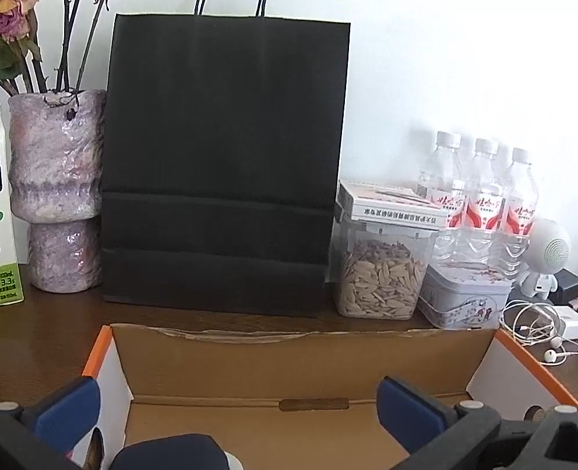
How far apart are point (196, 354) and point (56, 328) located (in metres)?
0.20

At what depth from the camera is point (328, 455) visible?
0.933 feet

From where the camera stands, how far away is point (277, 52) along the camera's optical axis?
1.385 ft

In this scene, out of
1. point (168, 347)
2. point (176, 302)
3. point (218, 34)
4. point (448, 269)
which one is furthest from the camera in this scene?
point (448, 269)

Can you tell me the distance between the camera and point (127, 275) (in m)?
0.47

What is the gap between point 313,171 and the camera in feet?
1.48

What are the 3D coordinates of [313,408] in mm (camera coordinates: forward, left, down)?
(330, -22, 138)

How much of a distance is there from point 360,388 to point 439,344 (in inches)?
2.95

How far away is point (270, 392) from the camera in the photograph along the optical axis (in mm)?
327

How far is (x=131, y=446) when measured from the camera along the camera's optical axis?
227 mm

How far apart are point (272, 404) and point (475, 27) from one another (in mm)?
550

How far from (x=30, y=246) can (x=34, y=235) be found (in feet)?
0.07

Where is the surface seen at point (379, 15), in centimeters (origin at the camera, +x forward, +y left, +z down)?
(51.6, -12.4, -29.0)

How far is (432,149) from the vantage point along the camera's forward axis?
572mm

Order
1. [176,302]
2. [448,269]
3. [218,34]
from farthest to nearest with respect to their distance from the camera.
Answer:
[448,269] → [176,302] → [218,34]

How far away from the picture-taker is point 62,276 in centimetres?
46.6

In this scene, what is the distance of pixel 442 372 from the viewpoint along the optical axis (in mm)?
351

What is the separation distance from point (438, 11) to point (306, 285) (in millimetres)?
412

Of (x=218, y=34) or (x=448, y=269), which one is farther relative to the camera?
(x=448, y=269)

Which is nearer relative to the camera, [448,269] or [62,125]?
[62,125]

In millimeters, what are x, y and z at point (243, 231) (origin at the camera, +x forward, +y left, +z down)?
(468, 48, -4)

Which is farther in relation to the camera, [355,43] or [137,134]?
[355,43]

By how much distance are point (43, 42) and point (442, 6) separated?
1.744 ft
